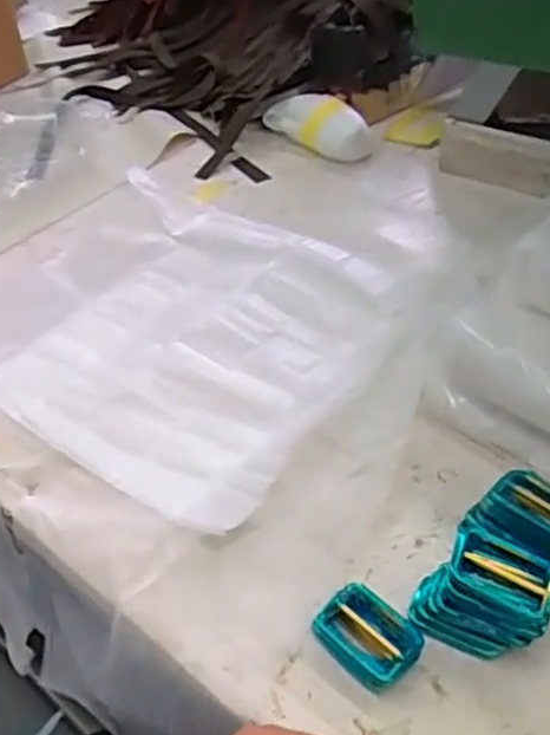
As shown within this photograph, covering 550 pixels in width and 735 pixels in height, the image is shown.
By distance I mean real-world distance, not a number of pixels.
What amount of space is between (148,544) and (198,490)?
0.039 meters

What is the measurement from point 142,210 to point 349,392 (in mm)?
261

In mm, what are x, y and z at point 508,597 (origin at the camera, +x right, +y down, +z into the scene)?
(100, 98, 334)

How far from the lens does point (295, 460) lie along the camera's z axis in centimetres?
42.5

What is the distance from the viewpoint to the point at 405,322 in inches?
19.30

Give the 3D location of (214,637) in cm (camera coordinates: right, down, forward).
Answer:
(-2.9, 12.8, 36.5)

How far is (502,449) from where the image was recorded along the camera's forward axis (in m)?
0.420

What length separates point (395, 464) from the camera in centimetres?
42.3

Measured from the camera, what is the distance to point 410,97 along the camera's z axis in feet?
2.597

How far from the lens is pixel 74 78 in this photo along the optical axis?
3.045ft

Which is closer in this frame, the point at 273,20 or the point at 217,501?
the point at 217,501

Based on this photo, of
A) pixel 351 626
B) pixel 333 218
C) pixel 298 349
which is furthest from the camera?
pixel 333 218

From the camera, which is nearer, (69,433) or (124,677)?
(124,677)

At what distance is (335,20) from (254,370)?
1.433 feet

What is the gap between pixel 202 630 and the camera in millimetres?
367

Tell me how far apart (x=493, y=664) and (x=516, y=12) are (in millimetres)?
342

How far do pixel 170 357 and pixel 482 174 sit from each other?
34.0 cm

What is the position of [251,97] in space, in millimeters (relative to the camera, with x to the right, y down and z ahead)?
(-24, -284, 801)

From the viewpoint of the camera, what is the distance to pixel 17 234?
675 mm

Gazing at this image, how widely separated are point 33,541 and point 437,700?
22.9 cm

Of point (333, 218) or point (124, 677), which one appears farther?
point (333, 218)

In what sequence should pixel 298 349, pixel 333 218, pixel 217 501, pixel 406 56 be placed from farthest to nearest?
pixel 406 56 → pixel 333 218 → pixel 298 349 → pixel 217 501

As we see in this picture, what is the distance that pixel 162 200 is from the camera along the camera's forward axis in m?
0.619
